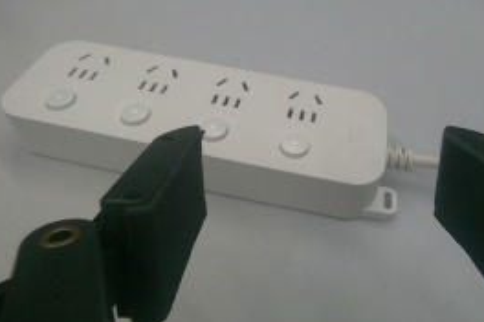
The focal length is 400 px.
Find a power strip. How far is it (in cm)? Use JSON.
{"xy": [294, 132], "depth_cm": 20.7}
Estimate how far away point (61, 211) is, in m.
0.20
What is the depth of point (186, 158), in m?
0.09
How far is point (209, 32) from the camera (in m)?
0.32
